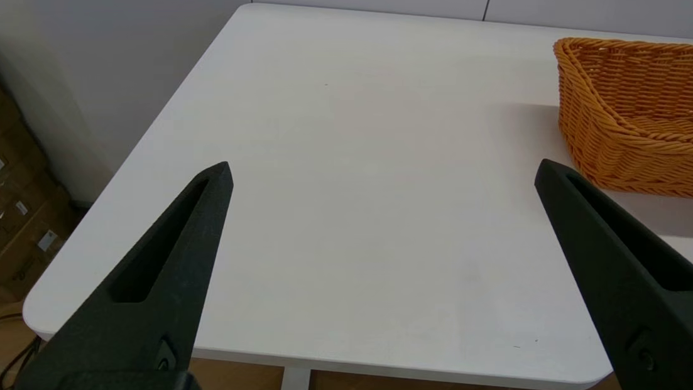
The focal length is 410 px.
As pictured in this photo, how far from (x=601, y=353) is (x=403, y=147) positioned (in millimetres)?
256

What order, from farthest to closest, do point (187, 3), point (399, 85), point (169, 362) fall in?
point (187, 3) → point (399, 85) → point (169, 362)

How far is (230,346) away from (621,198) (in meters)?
0.385

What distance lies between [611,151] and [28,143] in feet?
3.691

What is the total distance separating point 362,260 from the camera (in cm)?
33.2

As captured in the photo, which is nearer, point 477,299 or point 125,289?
point 125,289

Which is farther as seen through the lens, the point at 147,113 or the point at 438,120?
the point at 147,113

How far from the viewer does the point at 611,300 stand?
85 mm

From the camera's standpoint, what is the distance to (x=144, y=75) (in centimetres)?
79.9

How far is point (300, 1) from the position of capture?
0.676 m

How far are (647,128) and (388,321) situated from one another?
439mm

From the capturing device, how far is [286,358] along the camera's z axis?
27.5cm

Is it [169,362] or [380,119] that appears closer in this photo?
[169,362]

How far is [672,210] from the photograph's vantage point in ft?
1.261

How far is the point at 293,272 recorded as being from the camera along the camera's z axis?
0.321 meters

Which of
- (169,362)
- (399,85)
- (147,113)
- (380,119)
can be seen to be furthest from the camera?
(147,113)

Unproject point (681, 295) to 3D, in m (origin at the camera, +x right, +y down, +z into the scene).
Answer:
(0.061, 0.018, 0.071)

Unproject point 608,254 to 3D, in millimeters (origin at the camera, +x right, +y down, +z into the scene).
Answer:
(57, 13, 86)

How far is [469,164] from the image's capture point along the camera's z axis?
1.391ft

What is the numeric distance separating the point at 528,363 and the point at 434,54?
0.447 meters

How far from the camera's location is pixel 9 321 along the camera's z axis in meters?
0.941

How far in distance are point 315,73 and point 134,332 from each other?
0.497 meters

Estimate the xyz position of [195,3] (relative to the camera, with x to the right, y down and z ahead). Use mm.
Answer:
(-256, -326, 690)
